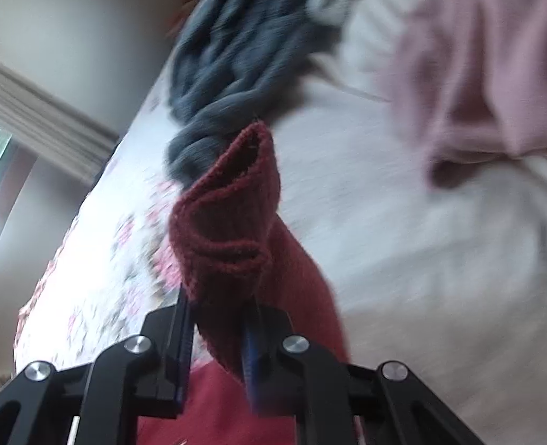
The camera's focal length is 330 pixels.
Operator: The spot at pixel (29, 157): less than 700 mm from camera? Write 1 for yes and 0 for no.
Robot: 0
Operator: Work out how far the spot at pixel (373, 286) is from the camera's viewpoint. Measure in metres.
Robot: Depth: 0.310 m.
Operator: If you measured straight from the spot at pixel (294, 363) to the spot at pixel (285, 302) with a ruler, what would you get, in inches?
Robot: It's about 2.3 in.
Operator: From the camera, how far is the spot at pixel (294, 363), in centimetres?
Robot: That's 7.5 cm.
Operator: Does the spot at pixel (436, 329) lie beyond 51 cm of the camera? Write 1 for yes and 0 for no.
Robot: 0
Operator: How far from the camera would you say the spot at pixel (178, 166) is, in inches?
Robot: 22.1 in or so.
